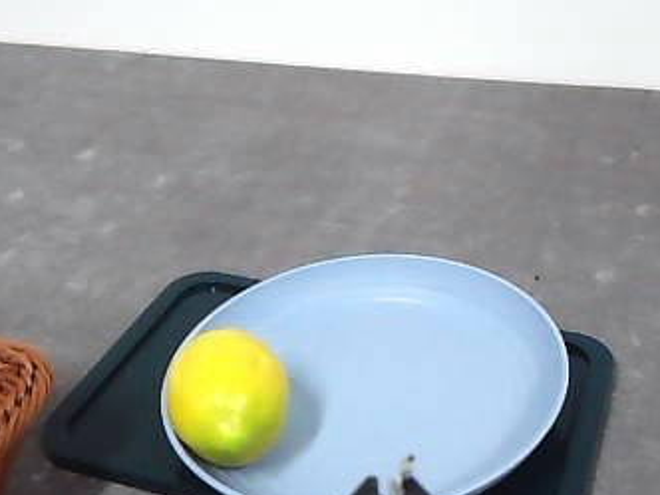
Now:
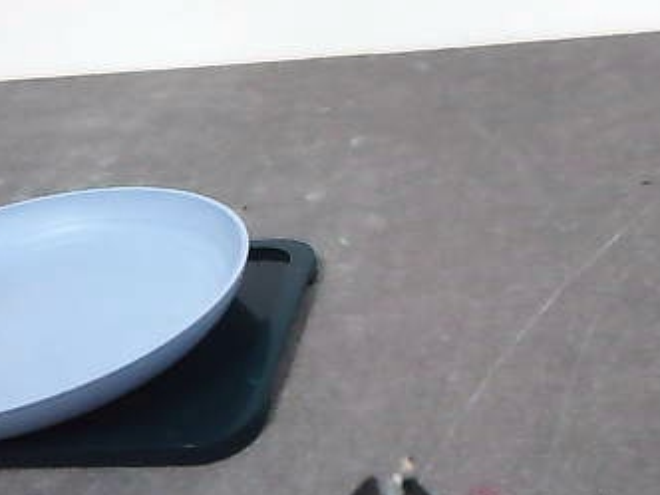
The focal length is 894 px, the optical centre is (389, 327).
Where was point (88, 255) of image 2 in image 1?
[405, 322]
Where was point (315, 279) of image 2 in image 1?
[611, 386]
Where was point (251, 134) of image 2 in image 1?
[537, 180]
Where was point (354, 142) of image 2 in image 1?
[641, 211]
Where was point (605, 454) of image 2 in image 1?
out of view
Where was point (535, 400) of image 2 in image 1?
out of view
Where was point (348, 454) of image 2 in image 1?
out of view
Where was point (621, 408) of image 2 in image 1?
out of view
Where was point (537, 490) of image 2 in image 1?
out of view
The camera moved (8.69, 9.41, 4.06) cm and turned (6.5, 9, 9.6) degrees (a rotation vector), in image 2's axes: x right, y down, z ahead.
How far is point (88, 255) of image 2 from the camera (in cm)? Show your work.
Same point in image 1: (405, 322)
Lens distortion: small
With the camera's turn undone = (405, 322) rotated by (-6.5, -9, -9.6) degrees = (271, 433)
Disparity in x = 271 - 88 = 183 px
Pixels from centre = 271 - 389 = -118 px
Depth = (focal length * move right - pixels from centre * move ahead) / disparity = (894 * 8.69 - (-118) * 4.06) / 183 = (7768.86 - (-479.08)) / 183 = 8247.94 / 183 = 45.1 cm
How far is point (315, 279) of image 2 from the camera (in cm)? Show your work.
Same point in image 1: (611, 386)
Lens distortion: small
With the camera's turn undone = (611, 386) rotated by (-6.5, -9, -9.6) degrees = (484, 460)
Disparity in y = 460 - 279 = 181 px
Pixels from centre = 460 - 327 = 133 px
Depth = (focal length * move down - pixels from centre * move ahead) / disparity = (894 * 9.41 - 133 * 4.06) / 181 = (8412.54 - 539.98) / 181 = 7872.56 / 181 = 43.5 cm
